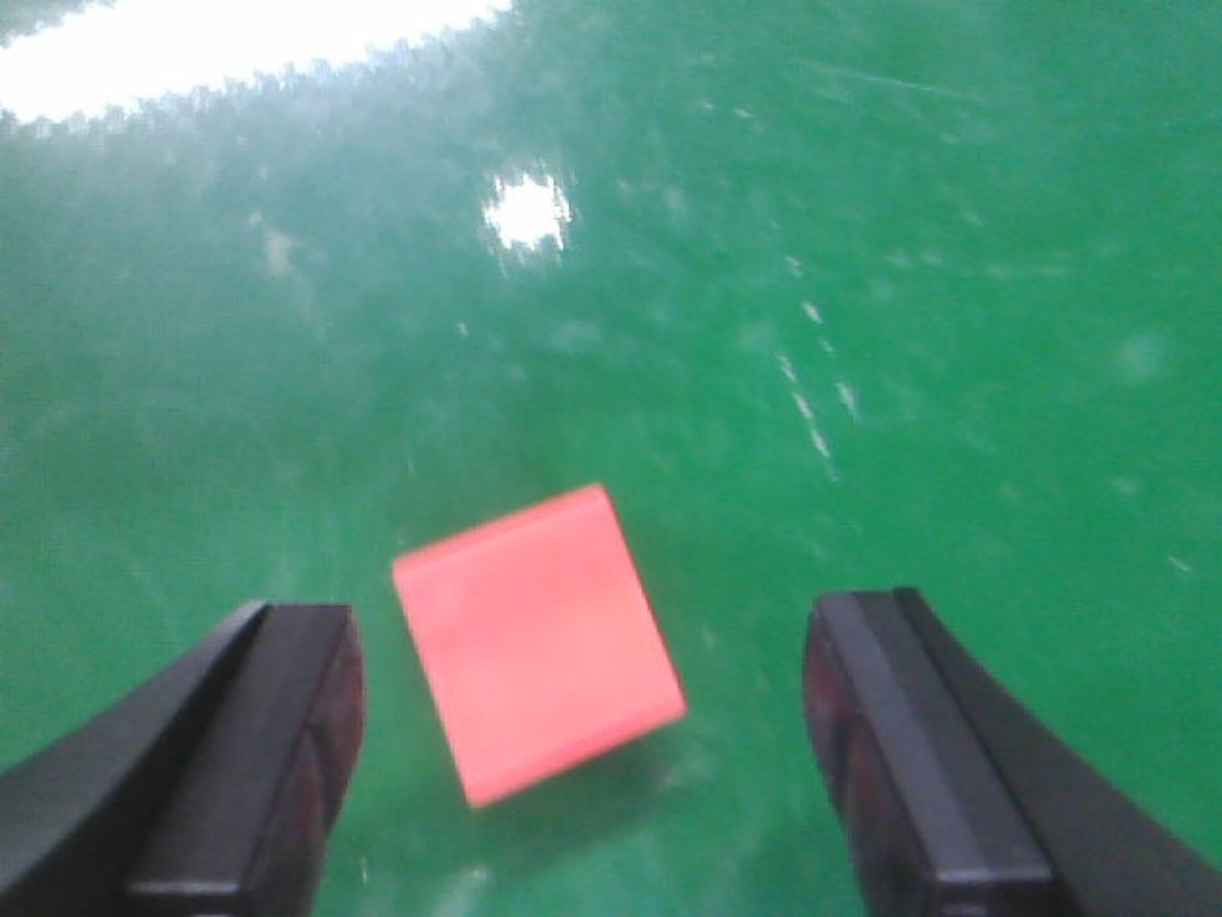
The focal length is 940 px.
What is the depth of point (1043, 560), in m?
0.201
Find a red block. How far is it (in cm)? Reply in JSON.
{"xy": [531, 625], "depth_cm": 15.4}
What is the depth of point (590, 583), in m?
0.159
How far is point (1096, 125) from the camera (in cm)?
22.2
